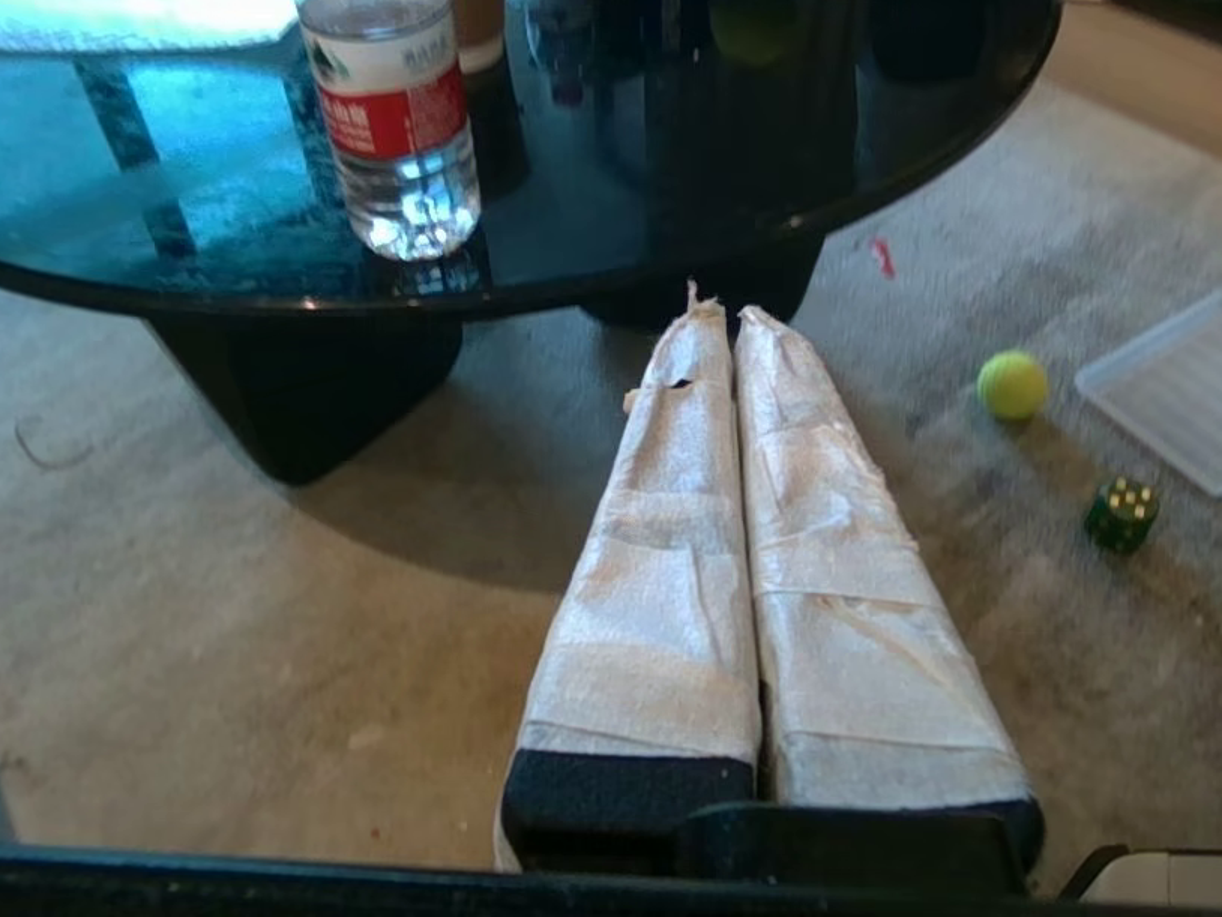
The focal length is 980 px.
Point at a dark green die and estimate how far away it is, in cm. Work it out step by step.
Position in the image: (1119, 521)
Opposite edges: (1106, 549), (1137, 482)
Span in pixels = sqrt((1137 - 1106)^2 + (549 - 482)^2) = 74 px
Physical span ≈ 6.7 cm
Depth = focal length * physical span / span in pixels = 980 * 6.7 / 74 = 88.7 cm
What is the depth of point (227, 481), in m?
0.951
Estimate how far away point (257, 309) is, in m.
0.460
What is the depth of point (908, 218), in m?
1.237
